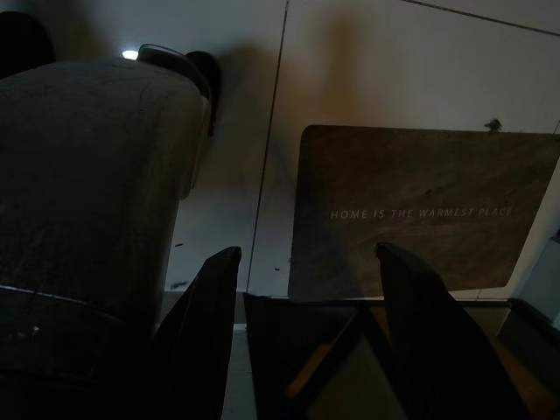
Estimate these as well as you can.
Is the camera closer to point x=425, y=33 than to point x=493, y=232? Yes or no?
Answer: Yes
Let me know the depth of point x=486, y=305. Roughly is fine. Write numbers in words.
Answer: Eight hundred five millimetres
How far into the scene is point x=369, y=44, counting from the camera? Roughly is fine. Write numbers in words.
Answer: Five hundred sixty-one millimetres
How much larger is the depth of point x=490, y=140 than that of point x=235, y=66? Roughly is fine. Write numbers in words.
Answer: One hundred fourteen millimetres
